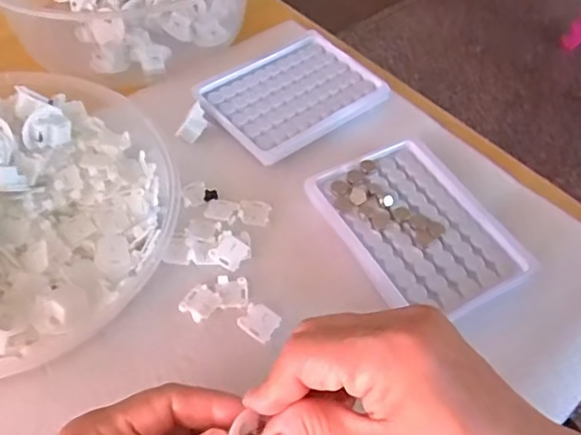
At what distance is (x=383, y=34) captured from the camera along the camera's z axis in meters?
1.788

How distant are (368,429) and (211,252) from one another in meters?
0.180

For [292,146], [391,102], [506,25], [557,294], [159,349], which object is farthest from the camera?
[506,25]

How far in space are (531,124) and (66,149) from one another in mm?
1471

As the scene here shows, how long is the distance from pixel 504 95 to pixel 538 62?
0.231m

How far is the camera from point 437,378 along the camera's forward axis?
191 millimetres

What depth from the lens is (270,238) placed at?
371mm

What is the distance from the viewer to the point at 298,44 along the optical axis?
484 millimetres

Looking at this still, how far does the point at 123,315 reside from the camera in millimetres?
333

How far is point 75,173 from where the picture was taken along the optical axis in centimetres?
36.0

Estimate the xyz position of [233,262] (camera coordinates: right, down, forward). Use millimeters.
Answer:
(-37, 29, 358)

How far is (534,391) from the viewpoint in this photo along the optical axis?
32.5 centimetres

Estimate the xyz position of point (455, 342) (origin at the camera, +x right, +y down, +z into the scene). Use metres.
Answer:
(0.061, 0.046, 0.208)

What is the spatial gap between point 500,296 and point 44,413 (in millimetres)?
272

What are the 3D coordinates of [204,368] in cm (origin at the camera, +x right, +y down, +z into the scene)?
(-4.9, 8.6, 31.6)

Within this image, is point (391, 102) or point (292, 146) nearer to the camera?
point (292, 146)

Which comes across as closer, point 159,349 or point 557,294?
point 159,349

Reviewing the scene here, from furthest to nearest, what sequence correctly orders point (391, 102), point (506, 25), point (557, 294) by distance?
point (506, 25) > point (391, 102) > point (557, 294)

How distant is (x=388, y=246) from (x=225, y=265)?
0.345 feet

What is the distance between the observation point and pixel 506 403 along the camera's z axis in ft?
0.656

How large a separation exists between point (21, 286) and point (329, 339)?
194 millimetres

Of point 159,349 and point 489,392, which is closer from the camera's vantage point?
point 489,392

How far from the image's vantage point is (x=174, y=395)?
9.48 inches
